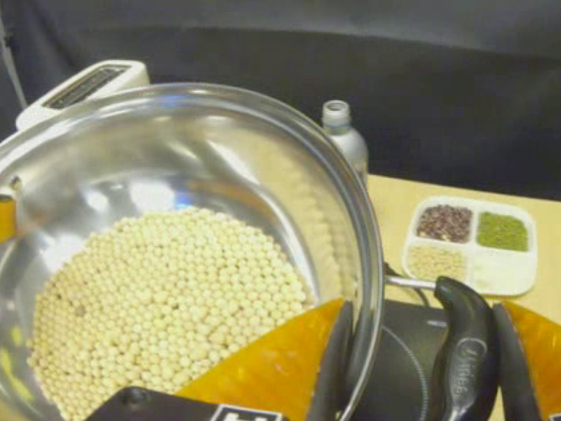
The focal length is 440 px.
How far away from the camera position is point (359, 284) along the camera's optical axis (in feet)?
0.530

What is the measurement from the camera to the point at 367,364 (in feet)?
0.433

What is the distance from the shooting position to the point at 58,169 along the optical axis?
27.5 centimetres

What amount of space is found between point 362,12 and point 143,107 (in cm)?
44.4

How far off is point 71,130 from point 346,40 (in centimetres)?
48.4

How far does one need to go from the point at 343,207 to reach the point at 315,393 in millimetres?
105

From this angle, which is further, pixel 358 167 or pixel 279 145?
pixel 358 167

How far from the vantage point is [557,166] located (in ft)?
1.940

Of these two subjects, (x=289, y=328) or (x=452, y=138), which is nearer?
(x=289, y=328)

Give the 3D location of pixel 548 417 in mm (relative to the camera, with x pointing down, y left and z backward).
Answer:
(58, -54, -73)

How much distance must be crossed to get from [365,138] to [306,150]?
539 millimetres

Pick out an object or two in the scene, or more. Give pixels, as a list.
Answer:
- bottle (345, 131)

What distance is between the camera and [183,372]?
0.201m

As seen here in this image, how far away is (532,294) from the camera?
0.404 m

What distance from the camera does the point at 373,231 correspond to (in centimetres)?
16.5

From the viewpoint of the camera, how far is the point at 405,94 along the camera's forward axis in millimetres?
631

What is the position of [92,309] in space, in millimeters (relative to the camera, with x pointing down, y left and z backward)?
(71, 119, -238)

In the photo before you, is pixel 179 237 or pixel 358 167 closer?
pixel 179 237
